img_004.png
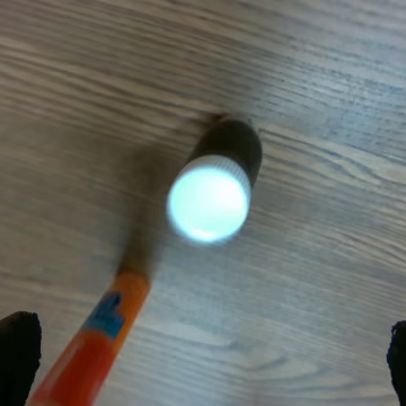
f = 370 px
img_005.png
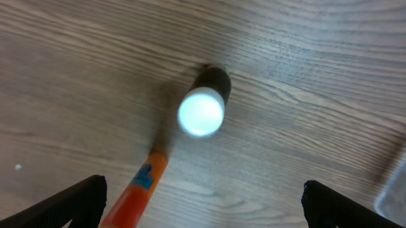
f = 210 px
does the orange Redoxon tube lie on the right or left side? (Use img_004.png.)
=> Left
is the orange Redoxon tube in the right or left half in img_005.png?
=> Left
